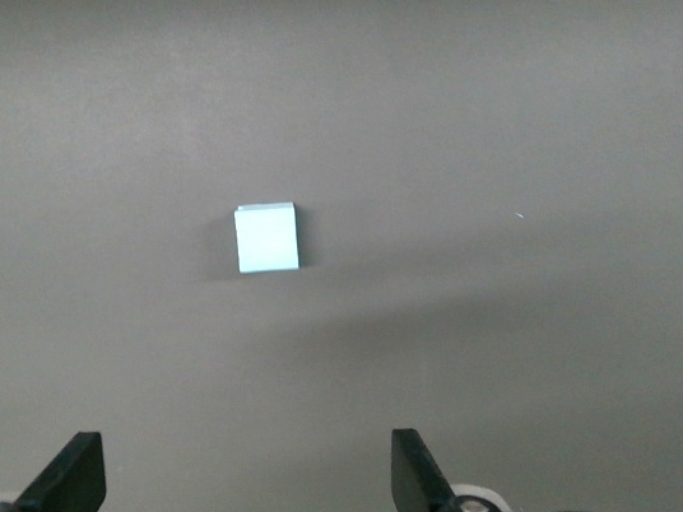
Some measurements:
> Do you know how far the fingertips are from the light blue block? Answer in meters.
about 0.331 m
